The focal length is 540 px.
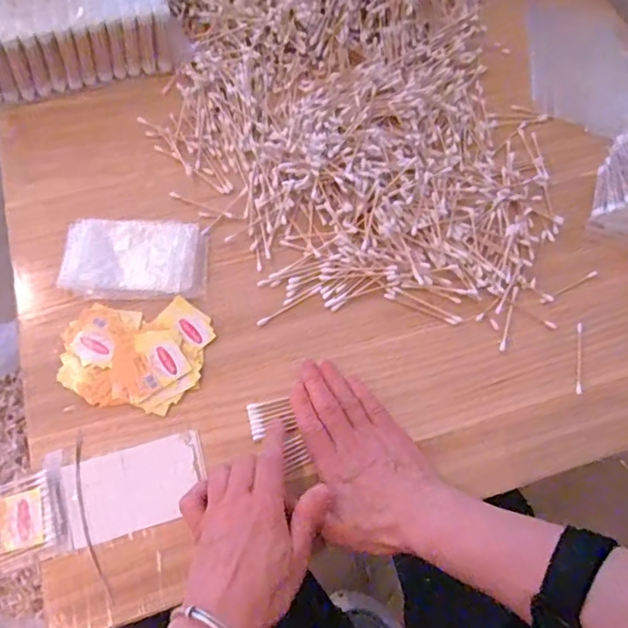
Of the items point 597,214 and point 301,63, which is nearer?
point 597,214

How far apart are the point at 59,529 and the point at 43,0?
49.1 centimetres

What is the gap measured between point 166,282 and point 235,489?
0.641 feet

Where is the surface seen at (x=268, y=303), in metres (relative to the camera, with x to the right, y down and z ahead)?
(-0.042, -0.010, 0.489)

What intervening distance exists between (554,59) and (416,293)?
1.171 feet

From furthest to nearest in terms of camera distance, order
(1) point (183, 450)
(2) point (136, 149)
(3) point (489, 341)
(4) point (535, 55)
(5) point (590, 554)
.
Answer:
1. (4) point (535, 55)
2. (2) point (136, 149)
3. (3) point (489, 341)
4. (1) point (183, 450)
5. (5) point (590, 554)

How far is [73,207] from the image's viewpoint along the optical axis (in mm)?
515

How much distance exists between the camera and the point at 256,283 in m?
0.49

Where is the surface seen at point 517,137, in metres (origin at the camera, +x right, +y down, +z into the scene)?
(0.216, -0.188, 0.573)

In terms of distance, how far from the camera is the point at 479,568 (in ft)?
1.12

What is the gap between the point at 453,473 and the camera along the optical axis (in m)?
0.46

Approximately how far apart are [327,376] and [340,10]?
40.7cm

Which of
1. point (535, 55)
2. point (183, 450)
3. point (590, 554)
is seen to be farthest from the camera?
point (535, 55)

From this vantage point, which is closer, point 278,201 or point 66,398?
point 66,398

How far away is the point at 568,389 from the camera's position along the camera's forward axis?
0.47 m

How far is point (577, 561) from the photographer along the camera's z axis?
30.7 centimetres

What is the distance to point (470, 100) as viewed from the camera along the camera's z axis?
0.59m

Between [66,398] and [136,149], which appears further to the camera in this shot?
[136,149]

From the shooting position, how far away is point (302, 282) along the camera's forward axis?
49.7 cm

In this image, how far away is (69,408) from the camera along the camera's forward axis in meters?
0.44

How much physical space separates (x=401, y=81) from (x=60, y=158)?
1.195ft

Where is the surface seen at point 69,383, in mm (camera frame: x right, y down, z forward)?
(-203, 58, 448)

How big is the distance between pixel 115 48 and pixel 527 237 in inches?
18.06
